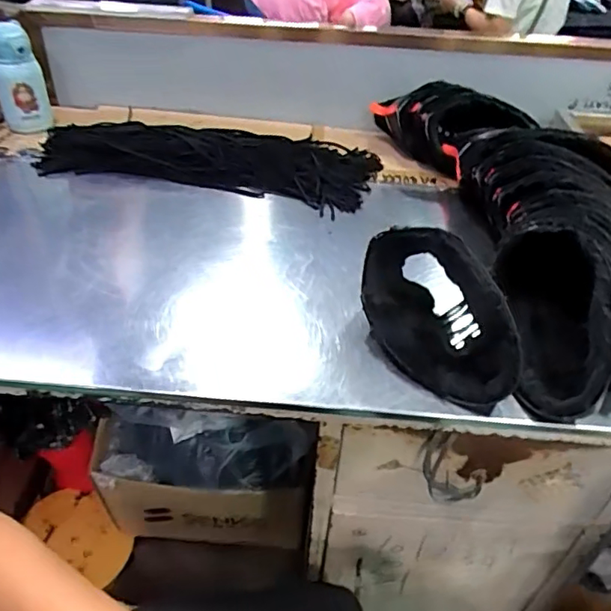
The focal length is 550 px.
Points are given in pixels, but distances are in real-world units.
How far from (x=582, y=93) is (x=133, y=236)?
0.82m

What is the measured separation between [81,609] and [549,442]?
0.45m

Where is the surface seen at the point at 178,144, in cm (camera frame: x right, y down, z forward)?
(-20.4, -26.0, 87.9)

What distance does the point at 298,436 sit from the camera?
889 millimetres

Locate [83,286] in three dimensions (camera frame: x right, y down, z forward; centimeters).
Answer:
(-27.3, -2.3, 67.1)

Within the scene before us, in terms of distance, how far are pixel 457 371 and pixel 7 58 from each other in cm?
90.4

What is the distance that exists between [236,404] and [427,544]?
34.1 centimetres

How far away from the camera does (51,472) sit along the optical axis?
1.15m

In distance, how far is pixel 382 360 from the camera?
0.59 metres

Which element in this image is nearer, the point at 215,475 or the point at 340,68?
the point at 215,475

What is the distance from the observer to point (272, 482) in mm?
907

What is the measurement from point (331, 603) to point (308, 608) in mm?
29

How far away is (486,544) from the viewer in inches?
27.42

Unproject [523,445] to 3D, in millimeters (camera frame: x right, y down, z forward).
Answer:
(227, 146, 568)

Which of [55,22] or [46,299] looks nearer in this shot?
[46,299]

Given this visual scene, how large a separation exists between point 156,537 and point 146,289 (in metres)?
0.66

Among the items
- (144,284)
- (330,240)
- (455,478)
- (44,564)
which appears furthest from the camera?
(330,240)

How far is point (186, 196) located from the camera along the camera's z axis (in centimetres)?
84.4

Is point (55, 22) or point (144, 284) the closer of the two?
point (144, 284)

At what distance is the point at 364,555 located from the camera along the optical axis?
0.73 m

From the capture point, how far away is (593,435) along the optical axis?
1.781 feet

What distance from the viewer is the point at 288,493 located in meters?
0.91

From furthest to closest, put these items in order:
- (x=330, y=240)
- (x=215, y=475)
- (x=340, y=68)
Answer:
(x=340, y=68) > (x=215, y=475) > (x=330, y=240)
